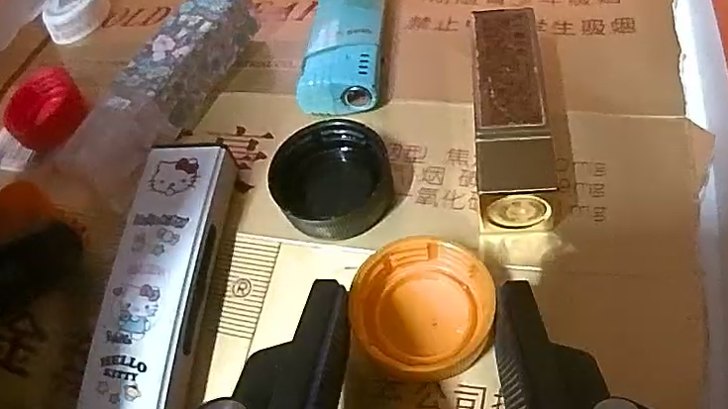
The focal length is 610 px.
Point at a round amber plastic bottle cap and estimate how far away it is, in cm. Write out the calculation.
Pixel: (423, 299)
Edge pixels: (422, 237), (422, 379)
Size in the image = 379 − 237 = 142 px
Actual size ≈ 3.1 cm
Depth = focal length × actual size / size in the image = 610 × 3.1 / 142 = 13.3 cm
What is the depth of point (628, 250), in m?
0.136
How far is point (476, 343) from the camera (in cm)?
12.1
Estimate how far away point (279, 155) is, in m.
0.150
